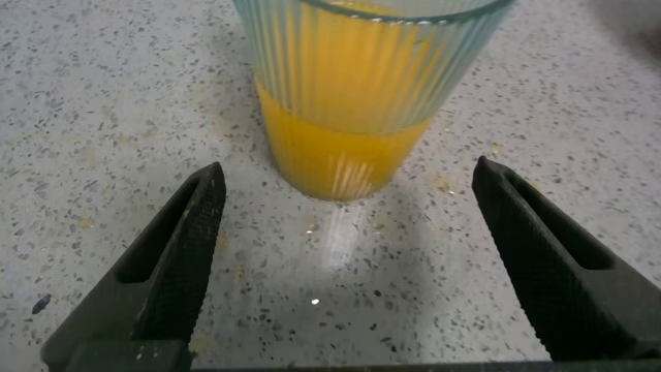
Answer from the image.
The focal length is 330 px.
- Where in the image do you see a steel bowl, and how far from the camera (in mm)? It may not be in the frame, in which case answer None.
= None
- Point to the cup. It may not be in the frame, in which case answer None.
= <360, 98>
